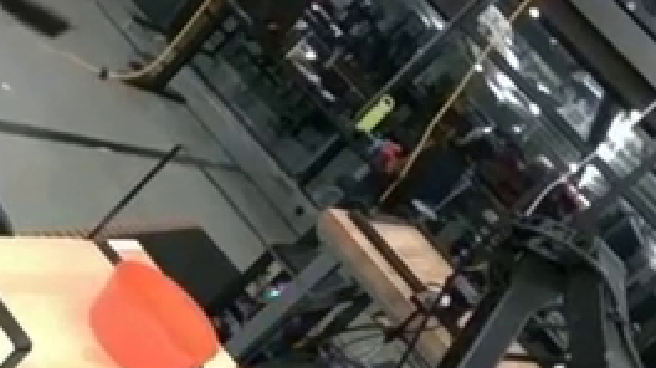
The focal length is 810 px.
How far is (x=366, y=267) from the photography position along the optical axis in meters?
2.10

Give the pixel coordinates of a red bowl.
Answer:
(152, 319)

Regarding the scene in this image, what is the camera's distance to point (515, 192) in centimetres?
400.3

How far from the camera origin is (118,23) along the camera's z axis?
4571mm

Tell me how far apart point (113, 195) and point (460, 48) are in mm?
1830

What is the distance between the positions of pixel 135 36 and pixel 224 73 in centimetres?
54.5

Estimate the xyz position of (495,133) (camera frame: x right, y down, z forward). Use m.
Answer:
(0.827, -0.242, 4.024)

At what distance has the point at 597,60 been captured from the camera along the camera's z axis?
13.123 feet

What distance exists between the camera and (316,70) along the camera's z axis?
418.9 centimetres

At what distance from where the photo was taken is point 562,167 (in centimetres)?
397.2

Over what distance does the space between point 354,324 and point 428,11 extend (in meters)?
1.89

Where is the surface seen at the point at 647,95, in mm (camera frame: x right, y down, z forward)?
(1549, -419, 3963)

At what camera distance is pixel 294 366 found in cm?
284.2

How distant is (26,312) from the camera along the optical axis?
24.63 inches

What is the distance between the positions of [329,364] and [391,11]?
1971 mm
